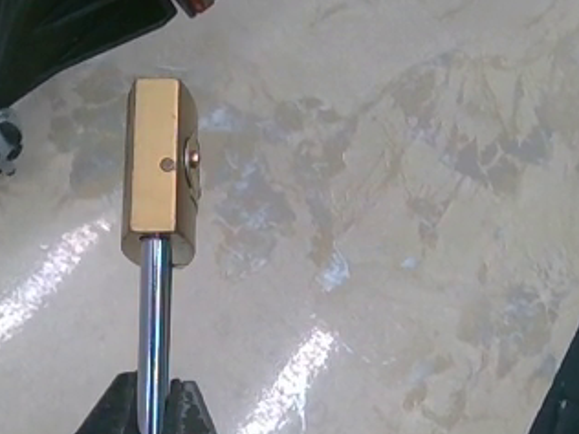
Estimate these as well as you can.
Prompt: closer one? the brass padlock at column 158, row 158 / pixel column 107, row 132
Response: The brass padlock at column 158, row 158

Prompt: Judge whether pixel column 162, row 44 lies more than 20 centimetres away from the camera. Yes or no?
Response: Yes

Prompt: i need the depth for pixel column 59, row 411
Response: About 29.9 centimetres

